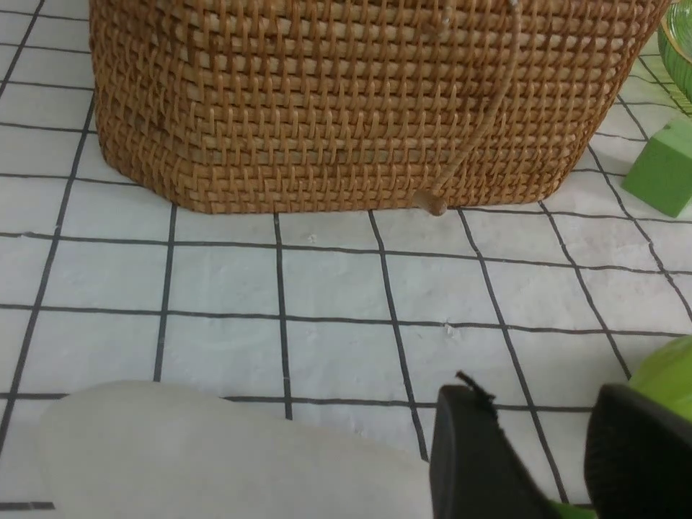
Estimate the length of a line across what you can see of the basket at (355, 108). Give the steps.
Actual size ≈ 23.8 cm
Opposite edges: (94, 107), (610, 107)
Apparent size = 610 - 94 = 516 px
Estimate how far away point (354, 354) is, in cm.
25.5
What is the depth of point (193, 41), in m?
0.239
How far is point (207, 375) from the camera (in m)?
0.239
